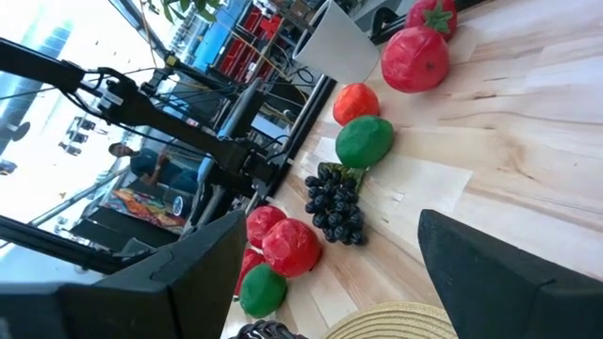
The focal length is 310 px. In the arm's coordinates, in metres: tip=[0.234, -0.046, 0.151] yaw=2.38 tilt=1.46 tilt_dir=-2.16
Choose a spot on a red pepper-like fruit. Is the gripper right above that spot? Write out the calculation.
Red pepper-like fruit: pixel (292, 244)
Where the gripper would land: below the image
Error right in the image ≈ -0.208 m
Error up in the image ≈ 0.219 m
Image right, in the arm's axes = (cos(yaw), sin(yaw)) = (cos(2.38), sin(2.38)) = (-0.724, 0.690)
Image up, in the arm's axes = (-sin(yaw), cos(yaw)) = (-0.690, -0.724)
Move = error right × image right + error up × image up = -0.208 × (-0.724, 0.690) + 0.219 × (-0.690, -0.724) = (-0.001, -0.302) m
Target = tip + move = (0.234, -0.046) + (-0.001, -0.302) = (0.233, -0.348) m
Distance to move = √((-0.001)² + (-0.302)²) = 0.302 m
Lined up (within 0.02 m)? 0.302 ≥ 0.02, so no
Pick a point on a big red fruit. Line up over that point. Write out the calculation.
Big red fruit: pixel (415, 64)
Where the gripper would land: below the image
Error right in the image ≈ 0.057 m
Error up in the image ≈ 0.292 m
Image right, in the arm's axes = (cos(yaw), sin(yaw)) = (cos(2.38), sin(2.38)) = (-0.724, 0.690)
Image up, in the arm's axes = (-sin(yaw), cos(yaw)) = (-0.690, -0.724)
Move = error right × image right + error up × image up = 0.057 × (-0.724, 0.690) + 0.292 × (-0.690, -0.724) = (-0.243, -0.172) m
Target = tip + move = (0.234, -0.046) + (-0.243, -0.172) = (-0.009, -0.218) m
Distance to move = √((-0.243)² + (-0.172)²) = 0.298 m
Already lined up (within 0.02 m)? 0.298 ≥ 0.02, so no
